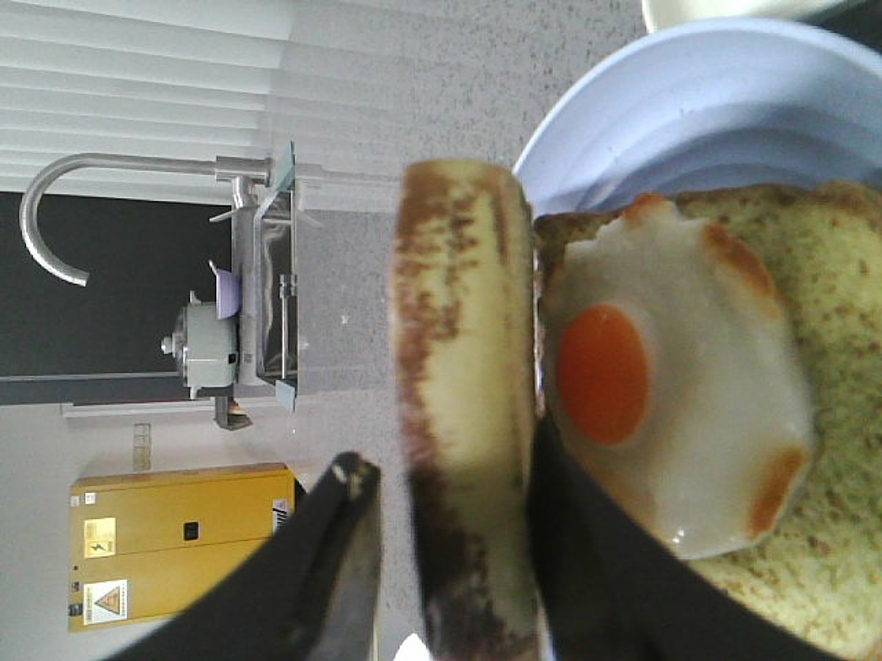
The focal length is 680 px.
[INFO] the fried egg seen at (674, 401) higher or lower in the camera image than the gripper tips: higher
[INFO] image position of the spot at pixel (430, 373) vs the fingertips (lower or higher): higher
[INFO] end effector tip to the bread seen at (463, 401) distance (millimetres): 24
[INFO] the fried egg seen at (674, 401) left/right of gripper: right
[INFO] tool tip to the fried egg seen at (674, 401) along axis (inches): 1.8
